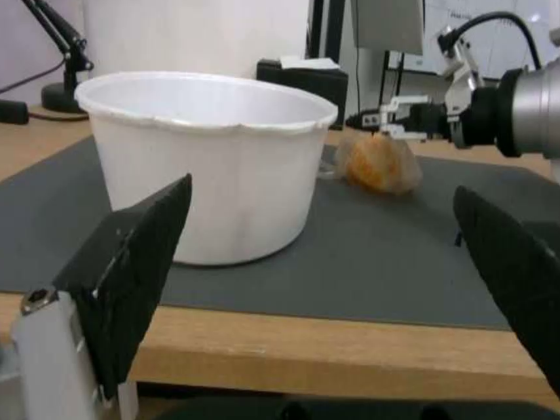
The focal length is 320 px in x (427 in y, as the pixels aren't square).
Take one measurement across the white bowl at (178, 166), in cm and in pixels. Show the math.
Physical size ≈ 17.4 cm
Opposite edges: (99, 157), (314, 182)
Apparent size = √((314 - 99)² + (182 - 157)²) = 216 px
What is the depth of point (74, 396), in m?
0.057
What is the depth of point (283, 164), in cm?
24.0
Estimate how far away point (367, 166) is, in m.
0.417
